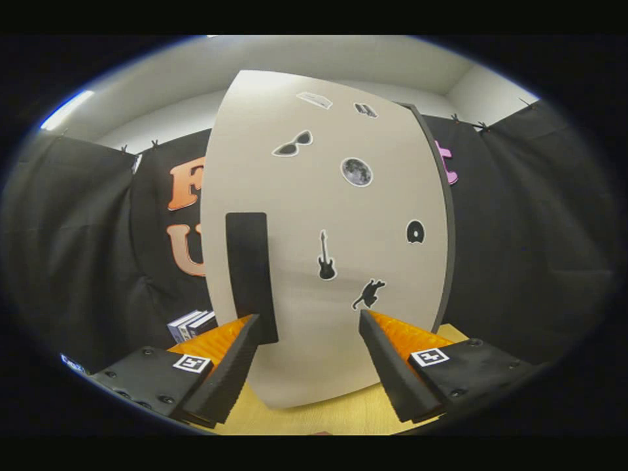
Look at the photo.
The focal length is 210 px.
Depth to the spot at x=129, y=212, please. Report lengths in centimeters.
84.9

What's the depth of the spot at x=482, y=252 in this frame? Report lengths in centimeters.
70.4

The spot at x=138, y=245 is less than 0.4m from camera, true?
No

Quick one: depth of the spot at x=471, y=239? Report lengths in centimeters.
71.9

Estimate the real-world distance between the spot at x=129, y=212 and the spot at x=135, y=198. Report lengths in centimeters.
9.4

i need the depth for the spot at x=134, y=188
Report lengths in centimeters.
87.5

